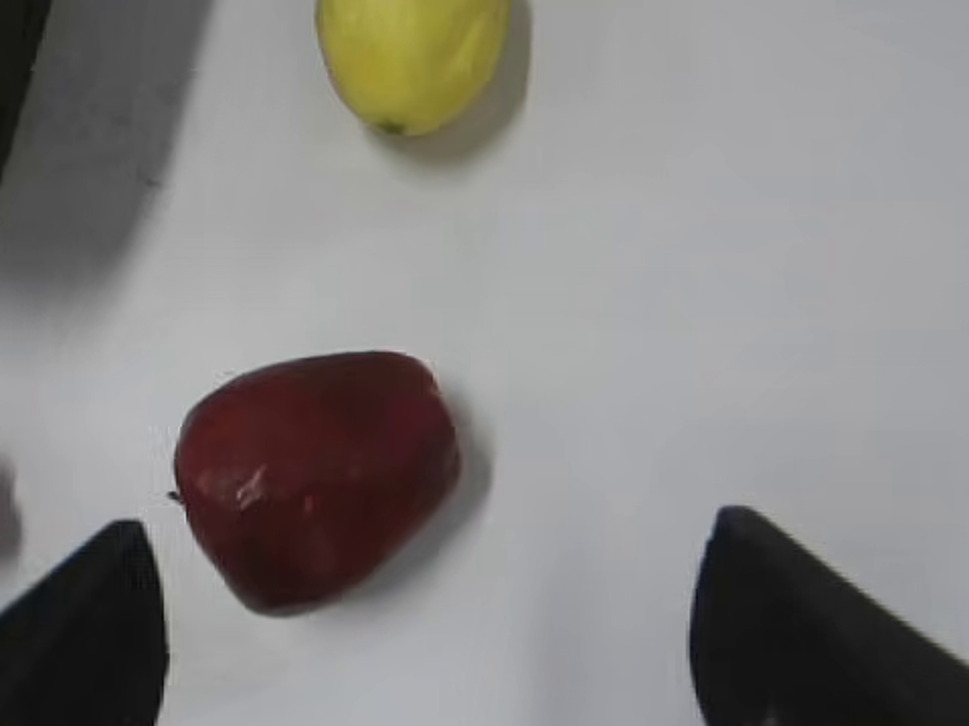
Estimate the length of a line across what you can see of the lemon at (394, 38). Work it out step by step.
Real size: about 5.8 cm
Opposite edges: (318, 38), (506, 38)
Apparent size = 506 - 318 = 188 px
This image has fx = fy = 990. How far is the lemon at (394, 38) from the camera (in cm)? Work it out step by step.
Distance from the camera = focal length * real size / apparent size = 990 * 5.8 / 188 = 30.5 cm
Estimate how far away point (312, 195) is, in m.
0.34
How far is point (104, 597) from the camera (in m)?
0.10
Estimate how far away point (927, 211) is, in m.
0.32
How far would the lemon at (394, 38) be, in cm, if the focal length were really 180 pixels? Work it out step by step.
Distance from the camera = focal length * real size / apparent size = 180 * 5.8 / 188 = 5.6 cm
